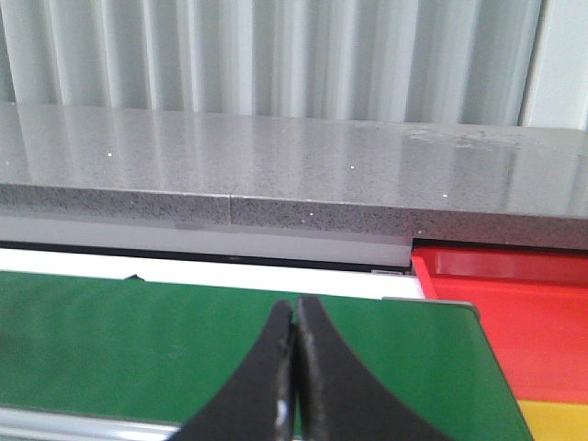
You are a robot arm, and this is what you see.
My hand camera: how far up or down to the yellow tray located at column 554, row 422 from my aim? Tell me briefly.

Just 0.181 metres down.

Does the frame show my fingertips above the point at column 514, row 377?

Yes.

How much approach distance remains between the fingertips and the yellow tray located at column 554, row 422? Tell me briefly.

Around 0.146 metres forward.

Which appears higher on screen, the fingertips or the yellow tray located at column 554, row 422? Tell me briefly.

In the picture, the fingertips appear higher than the yellow tray located at column 554, row 422.

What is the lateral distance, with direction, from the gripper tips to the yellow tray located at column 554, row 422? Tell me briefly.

Just about 0.184 metres to the right.

